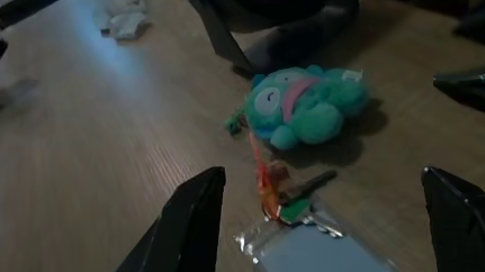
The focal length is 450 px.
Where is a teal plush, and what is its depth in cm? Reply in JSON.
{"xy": [295, 106], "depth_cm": 35.7}
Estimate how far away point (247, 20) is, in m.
0.419
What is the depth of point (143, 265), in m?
0.073
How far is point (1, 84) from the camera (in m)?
0.756
